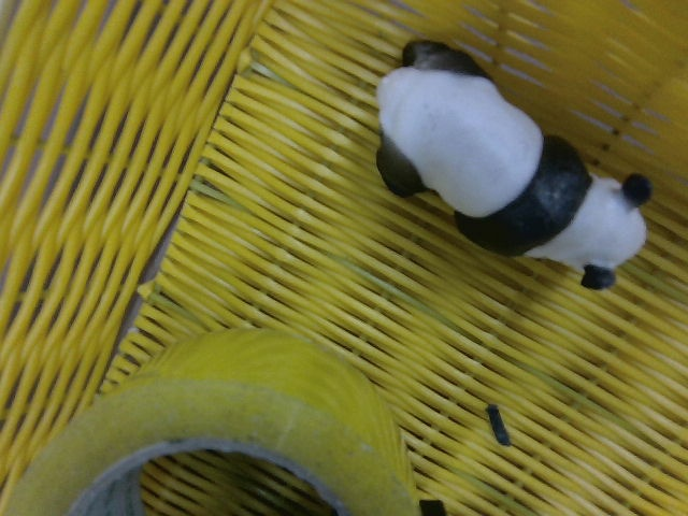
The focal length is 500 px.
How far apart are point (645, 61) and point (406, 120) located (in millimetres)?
59

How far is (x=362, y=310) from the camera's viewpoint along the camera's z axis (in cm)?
16.7

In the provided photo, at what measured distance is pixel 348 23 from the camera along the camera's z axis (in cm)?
15.4

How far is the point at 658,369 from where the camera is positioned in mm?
160

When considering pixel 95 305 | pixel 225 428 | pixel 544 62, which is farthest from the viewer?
pixel 95 305

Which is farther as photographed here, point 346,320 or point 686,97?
point 346,320

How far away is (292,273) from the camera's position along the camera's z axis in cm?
16.7

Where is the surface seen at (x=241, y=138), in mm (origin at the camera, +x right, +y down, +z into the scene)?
(-34, -39, 162)

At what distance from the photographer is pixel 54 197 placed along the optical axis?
0.133 meters

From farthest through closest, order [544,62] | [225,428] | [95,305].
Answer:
1. [95,305]
2. [544,62]
3. [225,428]

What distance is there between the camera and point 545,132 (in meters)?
0.151

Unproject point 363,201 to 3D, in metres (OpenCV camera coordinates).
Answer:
(0.006, -0.018, 0.162)

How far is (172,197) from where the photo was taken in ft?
0.533

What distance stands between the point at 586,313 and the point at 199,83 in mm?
142

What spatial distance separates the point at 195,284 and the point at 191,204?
27mm

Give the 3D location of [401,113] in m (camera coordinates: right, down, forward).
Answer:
(0.014, -0.036, 0.124)

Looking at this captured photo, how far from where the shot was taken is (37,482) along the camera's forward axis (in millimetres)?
118

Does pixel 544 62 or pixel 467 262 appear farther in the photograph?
pixel 467 262

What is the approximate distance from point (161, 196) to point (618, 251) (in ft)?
0.435

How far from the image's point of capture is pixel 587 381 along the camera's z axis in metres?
0.163

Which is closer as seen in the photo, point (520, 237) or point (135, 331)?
point (520, 237)

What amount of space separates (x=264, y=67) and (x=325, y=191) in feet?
0.143

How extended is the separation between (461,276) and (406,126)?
0.061 meters
